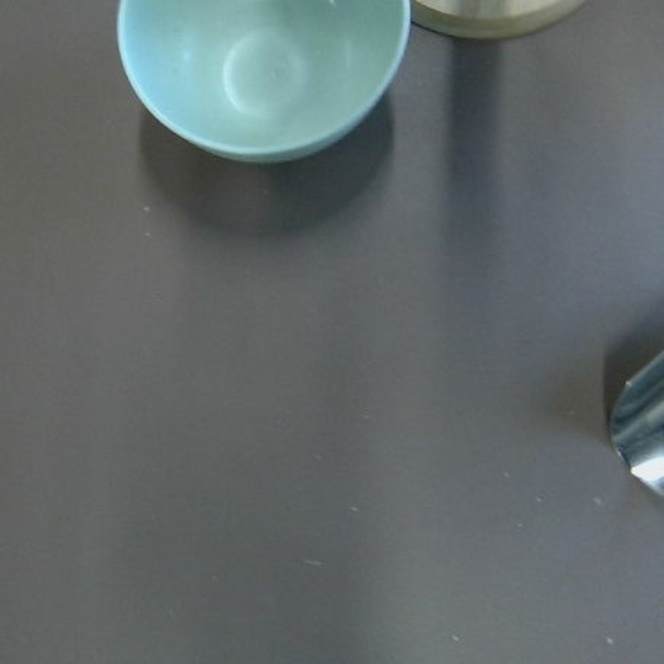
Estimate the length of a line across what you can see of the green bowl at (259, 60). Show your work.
True size ≈ 12.6 cm
Opposite edges: (123, 63), (399, 63)
Apparent size = 399 - 123 = 276 px
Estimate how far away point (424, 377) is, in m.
0.332
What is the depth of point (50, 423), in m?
0.342
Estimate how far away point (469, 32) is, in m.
0.355
